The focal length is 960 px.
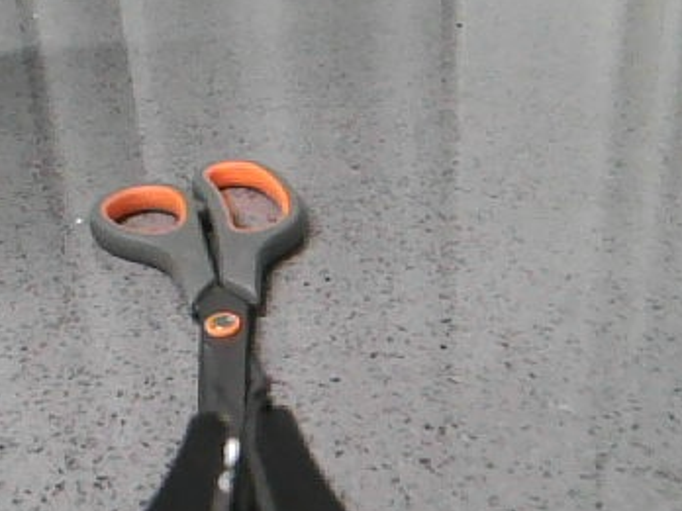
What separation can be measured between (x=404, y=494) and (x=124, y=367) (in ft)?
0.313

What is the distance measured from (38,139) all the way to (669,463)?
0.319 metres

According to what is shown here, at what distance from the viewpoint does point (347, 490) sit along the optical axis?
236 millimetres

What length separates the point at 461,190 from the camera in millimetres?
380

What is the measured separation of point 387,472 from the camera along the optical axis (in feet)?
0.791

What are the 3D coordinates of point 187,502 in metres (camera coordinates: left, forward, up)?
(0.014, 0.090, -0.023)

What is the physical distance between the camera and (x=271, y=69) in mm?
523

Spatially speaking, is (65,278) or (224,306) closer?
(224,306)

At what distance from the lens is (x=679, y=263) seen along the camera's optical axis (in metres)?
0.326

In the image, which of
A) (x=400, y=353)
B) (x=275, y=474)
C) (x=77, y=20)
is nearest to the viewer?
(x=275, y=474)

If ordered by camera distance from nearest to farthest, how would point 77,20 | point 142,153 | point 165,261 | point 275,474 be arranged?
1. point 275,474
2. point 165,261
3. point 142,153
4. point 77,20

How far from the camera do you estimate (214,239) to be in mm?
338

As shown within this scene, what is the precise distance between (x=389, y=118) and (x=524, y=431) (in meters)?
0.225

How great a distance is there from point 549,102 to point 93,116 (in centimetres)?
22.1

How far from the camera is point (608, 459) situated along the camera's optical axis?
0.245 meters

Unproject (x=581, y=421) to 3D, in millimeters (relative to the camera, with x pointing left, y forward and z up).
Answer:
(-61, 257, -43)

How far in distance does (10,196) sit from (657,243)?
0.819 ft

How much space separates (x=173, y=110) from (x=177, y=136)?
37 mm

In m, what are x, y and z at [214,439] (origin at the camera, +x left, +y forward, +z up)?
(0.014, 0.103, -0.020)

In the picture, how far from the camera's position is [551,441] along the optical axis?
25.0cm

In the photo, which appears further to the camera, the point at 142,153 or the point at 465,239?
the point at 142,153

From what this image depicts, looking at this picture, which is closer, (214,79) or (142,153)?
(142,153)

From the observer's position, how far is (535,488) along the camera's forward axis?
237mm
